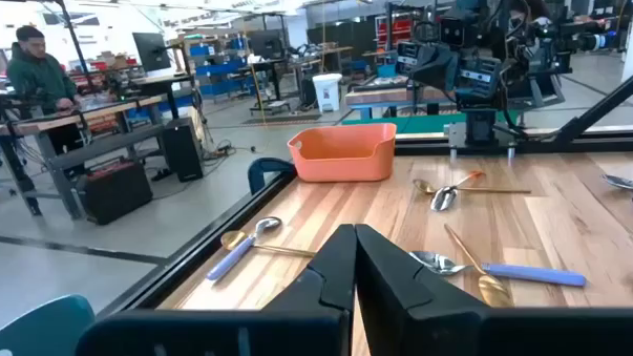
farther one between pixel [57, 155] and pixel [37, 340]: Pixel [57, 155].
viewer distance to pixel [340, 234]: 95 mm.
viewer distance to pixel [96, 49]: 4139 mm.
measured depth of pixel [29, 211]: 3340 mm.
